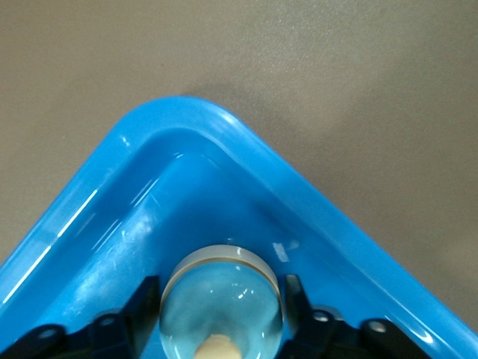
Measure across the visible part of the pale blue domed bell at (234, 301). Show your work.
True size ≈ 5.7 cm
Opposite edges: (160, 301), (282, 301)
Size in pixels = 282 - 160 = 122 px
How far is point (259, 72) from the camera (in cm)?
14.2
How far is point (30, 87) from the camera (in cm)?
14.2
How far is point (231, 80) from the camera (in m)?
0.142
